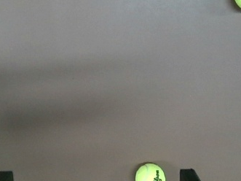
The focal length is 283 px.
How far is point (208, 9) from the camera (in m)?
0.601
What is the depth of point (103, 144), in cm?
66.8
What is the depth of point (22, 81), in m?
0.647
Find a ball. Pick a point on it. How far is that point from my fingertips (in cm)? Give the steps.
Where the fingertips would meet: pixel (97, 174), depth ≈ 16.4 cm
Ball: pixel (150, 178), depth ≈ 62.0 cm
Ahead = object depth − fingertip depth = 62.0 − 16.4 = 45.6 cm
Right of the fingertips ≈ 8.7 cm
Down from the fingertips ≈ 17.6 cm
Total distance = √(ahead² + right² + down²) = √(45.6² + 8.7² + 17.6²) = 49.6 cm
